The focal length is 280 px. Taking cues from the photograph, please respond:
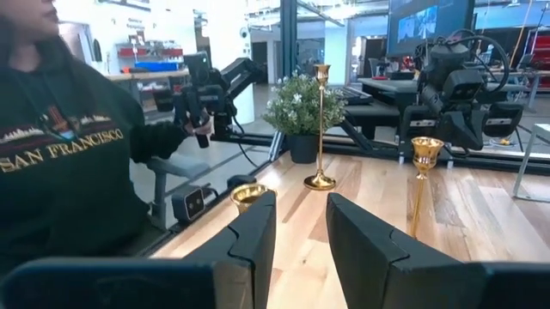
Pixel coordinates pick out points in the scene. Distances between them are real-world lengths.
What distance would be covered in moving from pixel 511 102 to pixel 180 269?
0.622 metres

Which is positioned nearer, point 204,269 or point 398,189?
point 204,269

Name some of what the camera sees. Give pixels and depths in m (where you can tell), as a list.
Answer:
- dark sweatshirt (59,172): 0.408 m
- gold cup (249,196)

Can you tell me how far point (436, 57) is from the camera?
52.2 centimetres

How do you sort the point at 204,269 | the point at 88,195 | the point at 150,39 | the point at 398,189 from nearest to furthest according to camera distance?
the point at 204,269
the point at 88,195
the point at 398,189
the point at 150,39

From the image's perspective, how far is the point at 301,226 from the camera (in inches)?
17.26

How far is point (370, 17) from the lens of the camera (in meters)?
3.593

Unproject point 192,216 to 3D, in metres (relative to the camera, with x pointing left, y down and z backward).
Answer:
(0.132, 0.097, -0.444)

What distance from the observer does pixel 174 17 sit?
12.185 ft

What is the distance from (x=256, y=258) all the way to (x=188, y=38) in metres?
4.304

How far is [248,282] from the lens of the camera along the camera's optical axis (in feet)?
0.182

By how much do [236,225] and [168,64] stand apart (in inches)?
130.53

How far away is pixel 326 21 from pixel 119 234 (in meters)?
3.930

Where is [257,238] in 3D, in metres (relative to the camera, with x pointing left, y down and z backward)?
(0.004, 0.020, -0.068)

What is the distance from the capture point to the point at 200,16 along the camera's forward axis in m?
3.891

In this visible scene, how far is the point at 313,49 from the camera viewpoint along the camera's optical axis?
12.665ft

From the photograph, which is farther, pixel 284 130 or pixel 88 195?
pixel 284 130

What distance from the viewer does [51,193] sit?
40.2 centimetres
